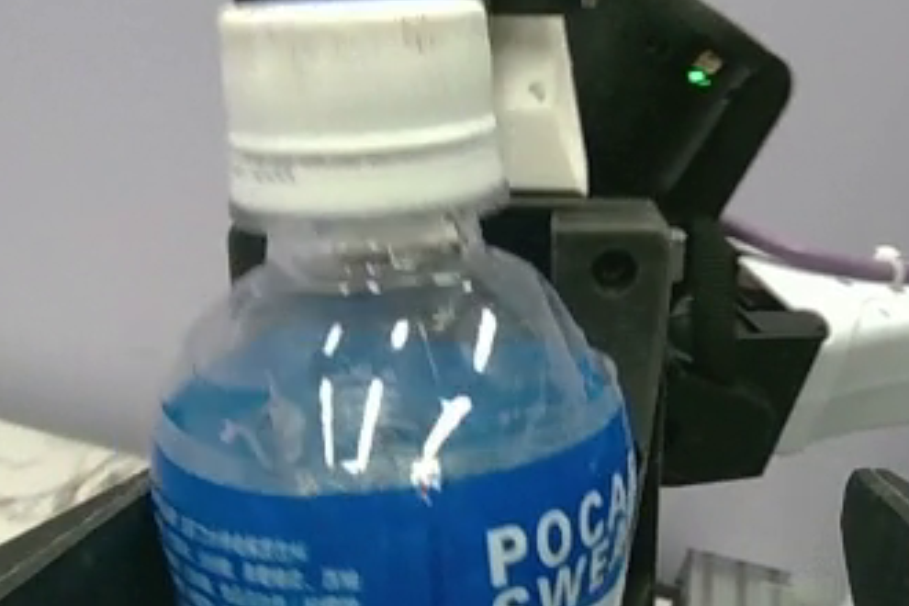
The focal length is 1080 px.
Question: Distance, please: fingertips to the bottle @ column 398, row 477.
a) 2.7 centimetres b) 4.3 centimetres c) 6.6 centimetres d) 10.3 centimetres
Answer: b) 4.3 centimetres

